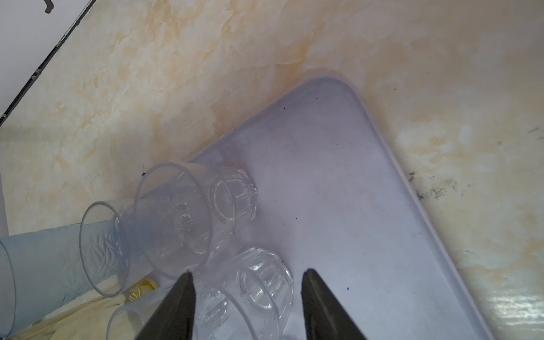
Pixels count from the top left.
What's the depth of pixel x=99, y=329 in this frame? 0.237m
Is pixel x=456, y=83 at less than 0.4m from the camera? yes
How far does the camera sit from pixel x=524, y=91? 0.166m
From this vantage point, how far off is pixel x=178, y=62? 0.279m
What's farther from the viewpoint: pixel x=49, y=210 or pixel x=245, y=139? pixel x=49, y=210
